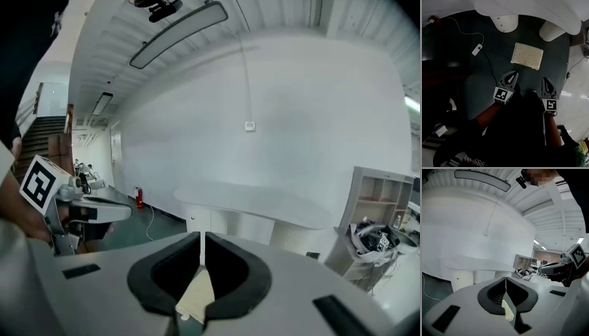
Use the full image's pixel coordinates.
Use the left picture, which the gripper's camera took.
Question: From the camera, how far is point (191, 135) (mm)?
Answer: 1255

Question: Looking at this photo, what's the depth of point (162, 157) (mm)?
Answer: 1522

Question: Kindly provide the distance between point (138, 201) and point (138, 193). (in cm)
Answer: 15.0

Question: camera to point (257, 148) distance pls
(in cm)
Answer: 94.6

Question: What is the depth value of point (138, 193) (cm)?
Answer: 191.6

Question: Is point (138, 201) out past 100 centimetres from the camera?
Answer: Yes

